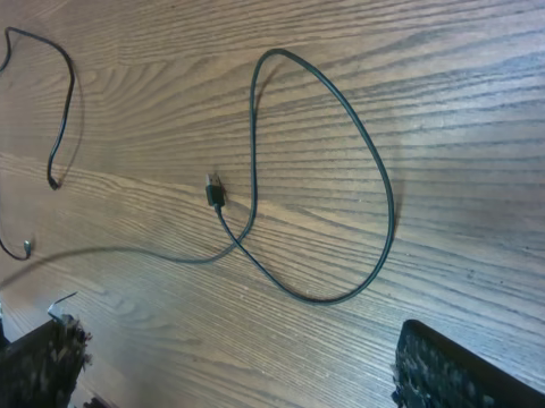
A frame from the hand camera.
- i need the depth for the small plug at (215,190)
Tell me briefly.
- Estimated at 0.330 meters.
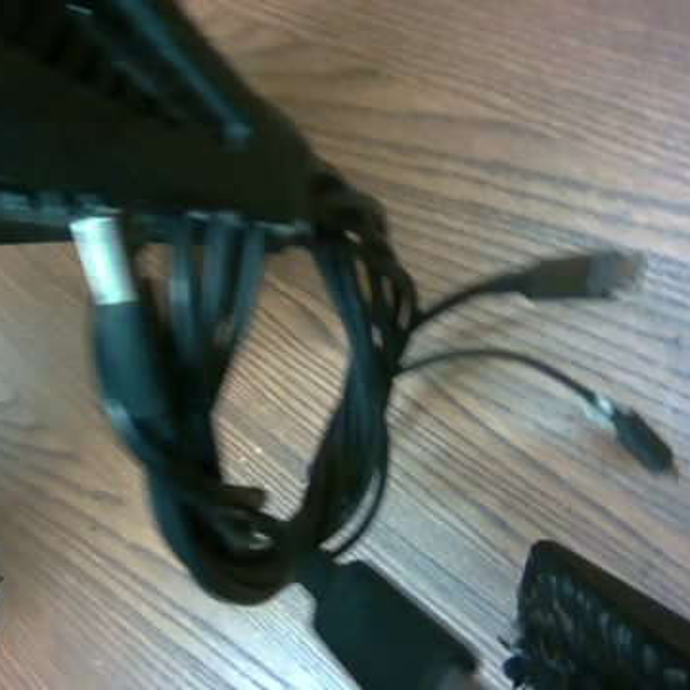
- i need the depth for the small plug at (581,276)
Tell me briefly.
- Estimated at 0.268 meters.
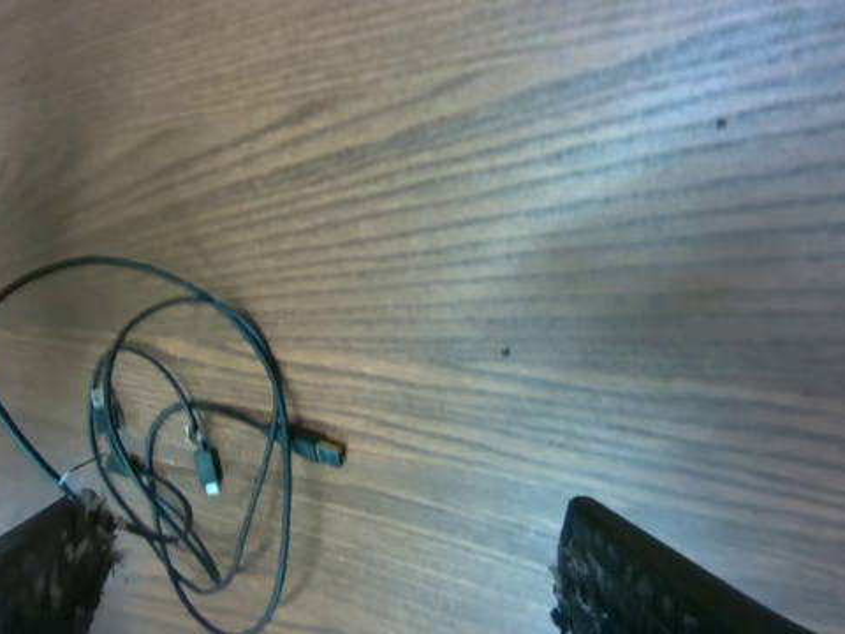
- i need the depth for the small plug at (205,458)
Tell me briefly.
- Estimated at 0.342 meters.
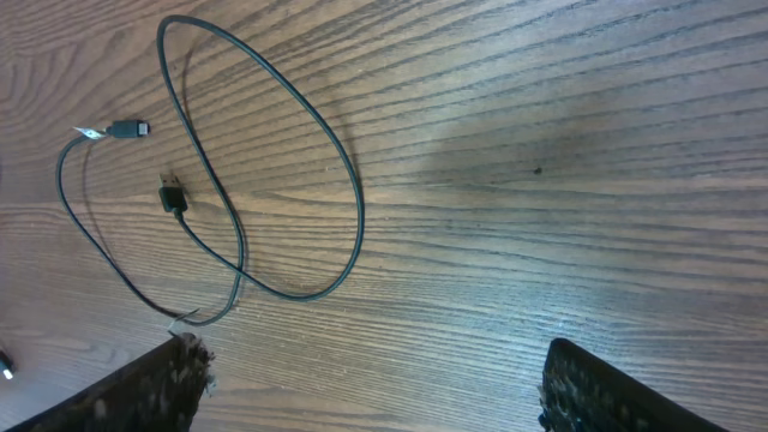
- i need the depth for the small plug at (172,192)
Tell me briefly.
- Estimated at 0.281 meters.
